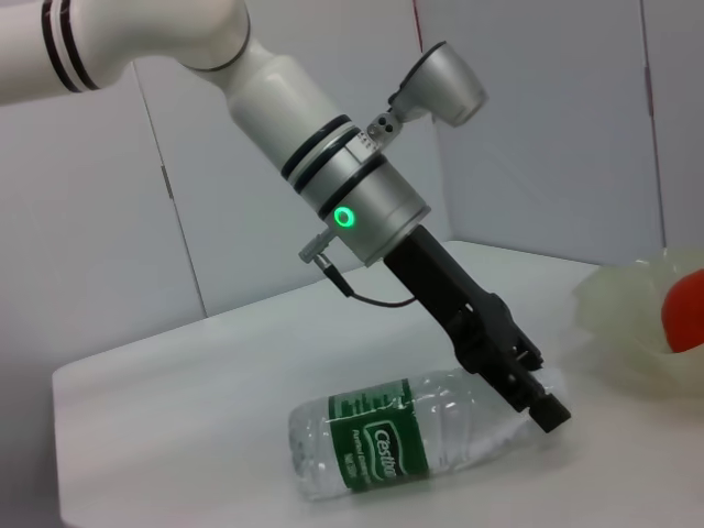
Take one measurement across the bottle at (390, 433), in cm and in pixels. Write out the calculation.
Real size: about 14.3 cm
Opposite edges: (292, 457), (510, 406)
Size in pixels = sqrt((510 - 292)^2 + (457 - 406)^2) = 224 px
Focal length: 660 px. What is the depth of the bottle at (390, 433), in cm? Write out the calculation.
Distance from the camera = focal length * real size / size in pixels = 660 * 14.3 / 224 = 42.1 cm
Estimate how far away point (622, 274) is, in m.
0.575
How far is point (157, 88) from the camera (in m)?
0.820
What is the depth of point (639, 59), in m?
0.650
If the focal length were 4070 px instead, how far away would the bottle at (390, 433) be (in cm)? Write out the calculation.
Distance from the camera = focal length * real size / size in pixels = 4070 * 14.3 / 224 = 259.8 cm
